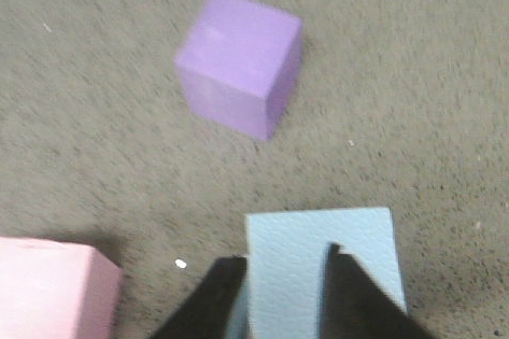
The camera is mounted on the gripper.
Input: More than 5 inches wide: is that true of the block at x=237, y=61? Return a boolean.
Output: False
